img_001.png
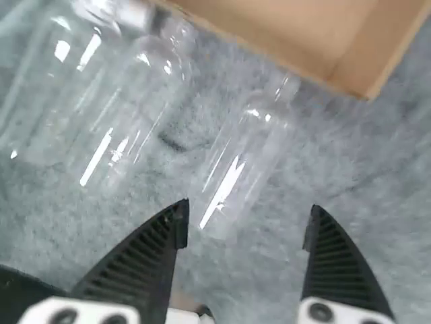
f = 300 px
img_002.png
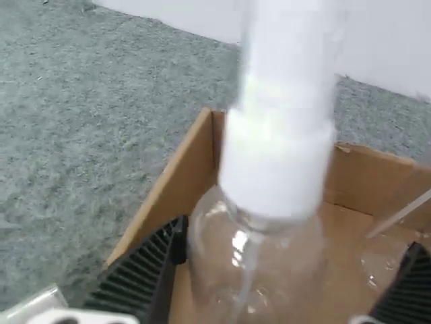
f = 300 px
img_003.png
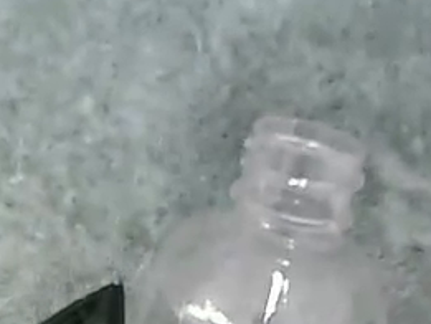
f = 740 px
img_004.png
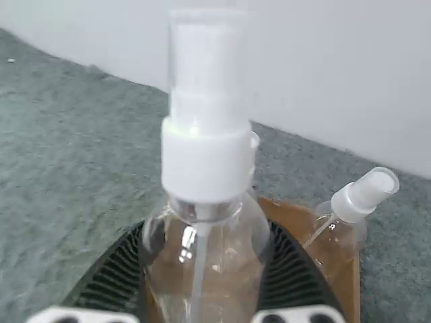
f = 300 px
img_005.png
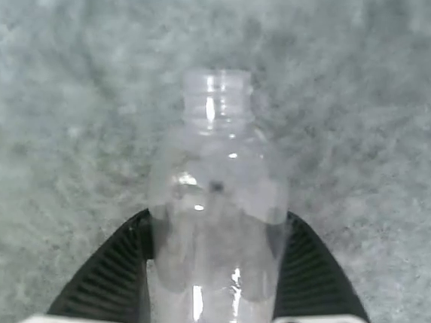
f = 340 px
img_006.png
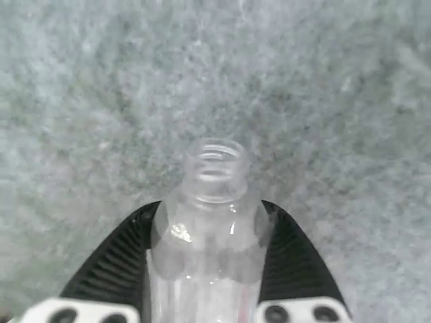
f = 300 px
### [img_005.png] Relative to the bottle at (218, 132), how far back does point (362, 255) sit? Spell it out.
Three centimetres.

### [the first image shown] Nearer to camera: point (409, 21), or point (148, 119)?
Point (409, 21).

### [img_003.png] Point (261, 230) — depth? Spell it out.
Fourteen centimetres.

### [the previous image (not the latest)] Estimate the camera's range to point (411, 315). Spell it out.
Fifteen centimetres.

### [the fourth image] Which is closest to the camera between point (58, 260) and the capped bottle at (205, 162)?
The capped bottle at (205, 162).

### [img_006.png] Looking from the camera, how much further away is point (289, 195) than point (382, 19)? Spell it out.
Four centimetres.

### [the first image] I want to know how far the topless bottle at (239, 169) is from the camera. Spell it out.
Twenty-two centimetres.

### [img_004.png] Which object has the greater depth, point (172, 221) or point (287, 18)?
Point (287, 18).

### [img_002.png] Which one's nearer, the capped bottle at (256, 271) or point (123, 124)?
The capped bottle at (256, 271).

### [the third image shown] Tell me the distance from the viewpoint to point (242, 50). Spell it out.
Fourteen centimetres.

